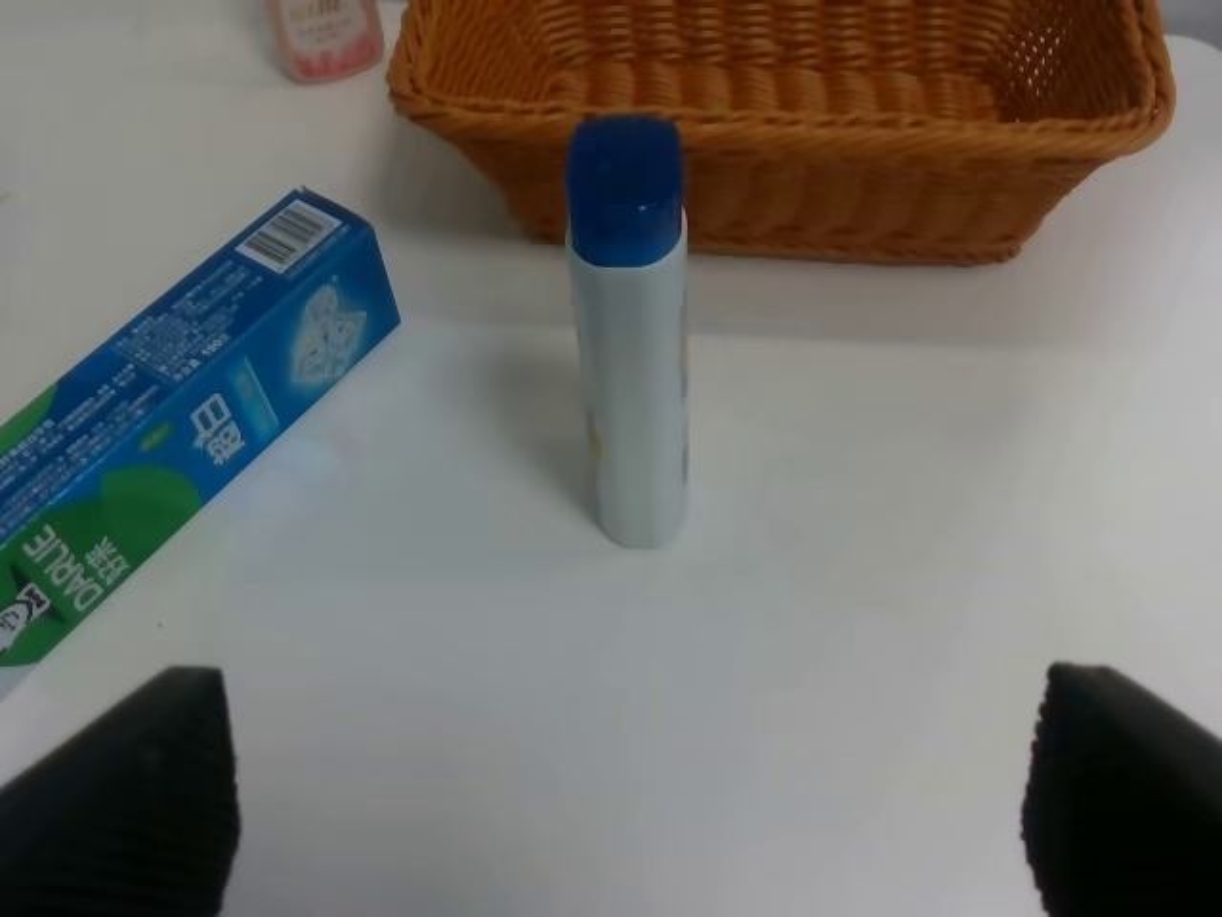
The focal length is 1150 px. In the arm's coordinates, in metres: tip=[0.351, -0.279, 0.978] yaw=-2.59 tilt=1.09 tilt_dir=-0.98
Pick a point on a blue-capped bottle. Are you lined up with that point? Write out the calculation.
Blue-capped bottle: at (631, 344)
Going straight down, the gripper lands: below the picture
Offset right in the picture: about -0.006 m
Offset up in the picture: about 0.185 m
Picture right, in the arm's axes = (cos(yaw), sin(yaw)) = (cos(-2.59), sin(-2.59)) = (-0.852, -0.524)
Picture up, in the arm's axes = (-sin(yaw), cos(yaw)) = (0.524, -0.852)
Move = offset right * picture right + offset up * picture up = -0.006 * (-0.852, -0.524) + 0.185 * (0.524, -0.852) = (0.102, -0.154) m
New position = tip + move = (0.351, -0.279) + (0.102, -0.154) = (0.453, -0.433) m
Length of the move = sqrt(0.102^2 + (-0.154)^2) = 0.185 m
Lined up (within 0.02 m)? 0.185 >= 0.02, so no
